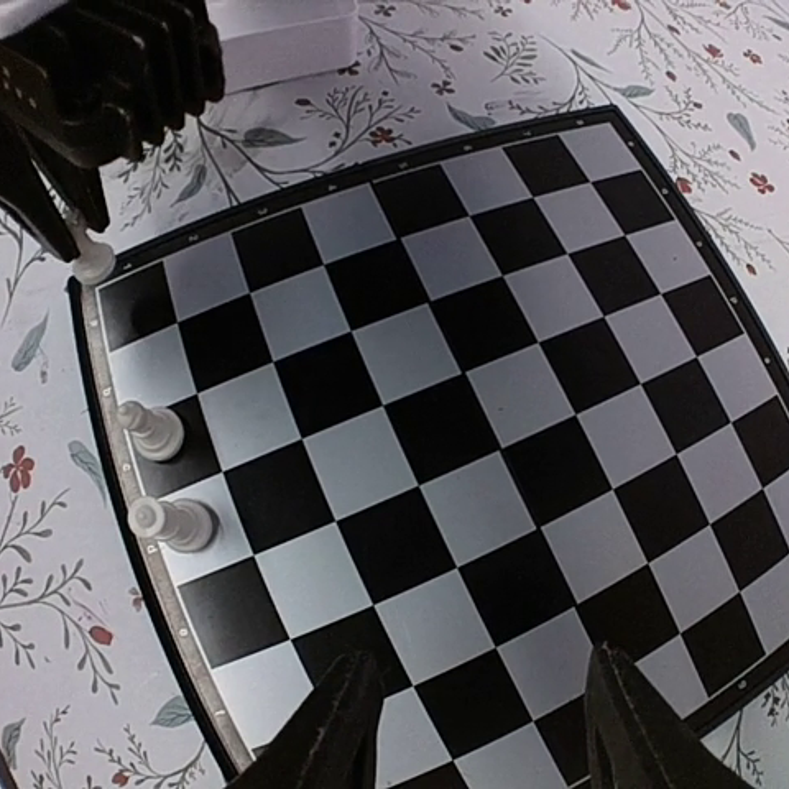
Query: With 5 centimeters more along my pointing direction, would I still be short of the board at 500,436? True or false?
Result: true
Query: What's the remaining forward stroke to the white pawn at 158,434?
Result: 8.8 centimeters
Query: Must the jaws be moved left so they line up with the white pawn at 158,434? True or false?
Result: true
